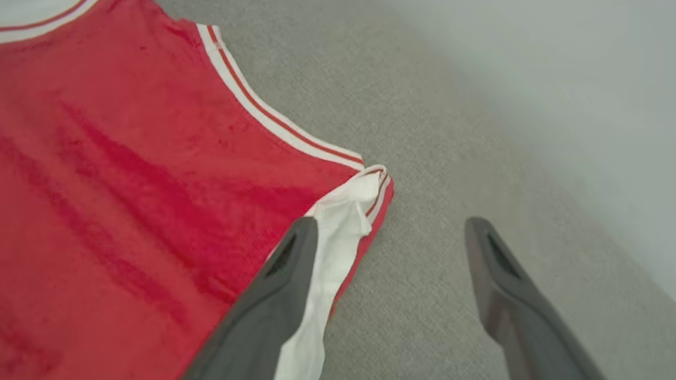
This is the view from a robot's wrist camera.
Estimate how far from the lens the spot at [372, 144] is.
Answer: 30.2 centimeters
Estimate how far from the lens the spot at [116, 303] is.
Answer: 21.7 centimeters
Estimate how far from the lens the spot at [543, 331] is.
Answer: 6.6 centimeters
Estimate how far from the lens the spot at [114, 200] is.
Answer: 23.7 centimeters
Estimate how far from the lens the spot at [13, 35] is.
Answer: 26.5 centimeters
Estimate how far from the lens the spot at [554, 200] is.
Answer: 34.5 centimeters
